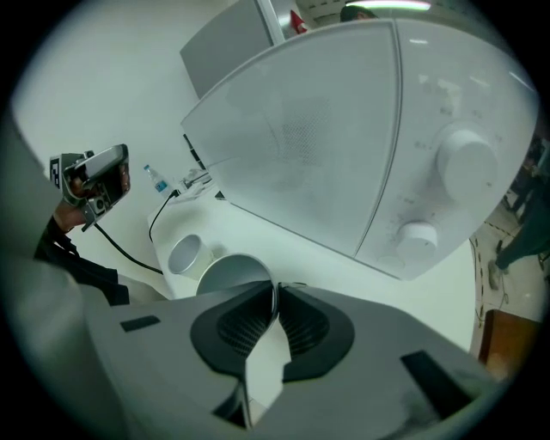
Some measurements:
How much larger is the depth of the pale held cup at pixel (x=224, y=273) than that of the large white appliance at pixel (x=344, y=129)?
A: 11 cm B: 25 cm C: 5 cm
C
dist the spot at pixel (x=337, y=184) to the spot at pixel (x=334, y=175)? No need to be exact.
1 cm
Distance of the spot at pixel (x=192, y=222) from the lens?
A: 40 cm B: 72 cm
A
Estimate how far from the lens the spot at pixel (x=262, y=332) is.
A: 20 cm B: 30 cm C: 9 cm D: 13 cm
C
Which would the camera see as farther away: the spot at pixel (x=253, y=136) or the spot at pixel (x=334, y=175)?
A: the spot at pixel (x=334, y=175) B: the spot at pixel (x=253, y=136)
B
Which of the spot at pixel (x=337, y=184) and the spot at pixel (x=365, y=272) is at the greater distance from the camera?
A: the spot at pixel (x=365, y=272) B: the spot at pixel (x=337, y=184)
A
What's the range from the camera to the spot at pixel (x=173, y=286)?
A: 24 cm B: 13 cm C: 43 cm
A
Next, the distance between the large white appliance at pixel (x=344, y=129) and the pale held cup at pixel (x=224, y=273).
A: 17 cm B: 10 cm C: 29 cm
A
